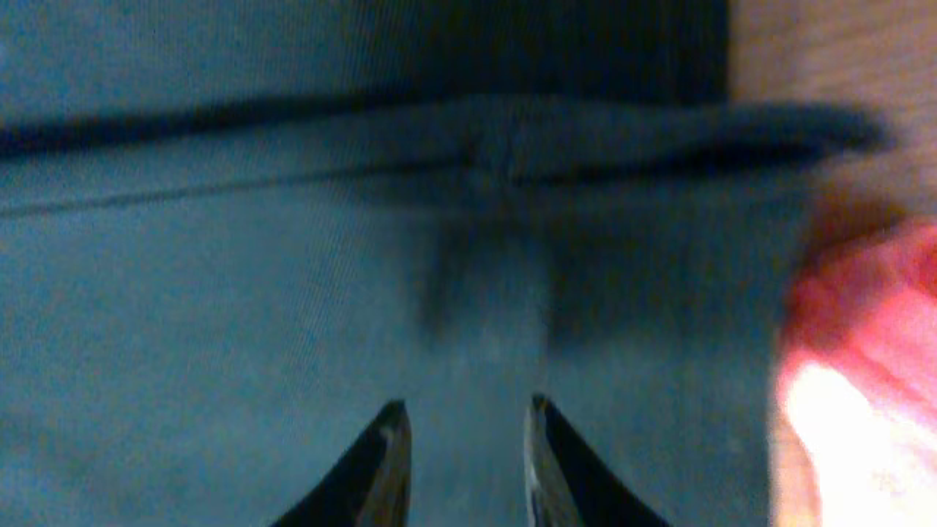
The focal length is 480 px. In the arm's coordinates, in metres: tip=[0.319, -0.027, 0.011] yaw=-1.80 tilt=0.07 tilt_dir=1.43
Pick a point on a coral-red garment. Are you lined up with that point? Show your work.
Coral-red garment: pixel (857, 284)
Where the gripper would land: (470, 364)
Gap right in the picture: about 0.069 m
Gap up in the picture: about 0.033 m
Picture right, in the arm's axes = (cos(yaw), sin(yaw)) = (cos(-1.80), sin(-1.80)) = (-0.227, -0.974)
Picture up, in the arm's axes = (-sin(yaw), cos(yaw)) = (0.974, -0.227)
Move = gap right * picture right + gap up * picture up = 0.069 * (-0.227, -0.974) + 0.033 * (0.974, -0.227) = (0.016, -0.075) m
Target = tip + move = (0.319, -0.027) + (0.016, -0.075) = (0.335, -0.102) m
Distance to move = sqrt(0.016^2 + (-0.075)^2) = 0.077 m
Lined up (within 0.02 m)? 0.077 >= 0.02, so no
